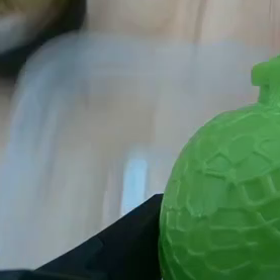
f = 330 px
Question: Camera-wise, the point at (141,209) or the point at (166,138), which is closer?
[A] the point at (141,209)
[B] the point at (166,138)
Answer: [A] the point at (141,209)

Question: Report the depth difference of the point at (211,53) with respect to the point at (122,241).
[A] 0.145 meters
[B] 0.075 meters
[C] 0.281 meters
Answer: [A] 0.145 meters

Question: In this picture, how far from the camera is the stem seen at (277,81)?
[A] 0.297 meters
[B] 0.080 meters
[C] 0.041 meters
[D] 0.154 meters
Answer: [B] 0.080 meters

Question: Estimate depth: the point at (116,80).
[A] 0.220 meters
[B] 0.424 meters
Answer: [A] 0.220 meters

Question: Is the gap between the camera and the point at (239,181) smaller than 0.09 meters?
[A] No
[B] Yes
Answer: [B] Yes

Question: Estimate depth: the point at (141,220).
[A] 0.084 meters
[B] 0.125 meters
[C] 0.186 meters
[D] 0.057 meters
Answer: [A] 0.084 meters

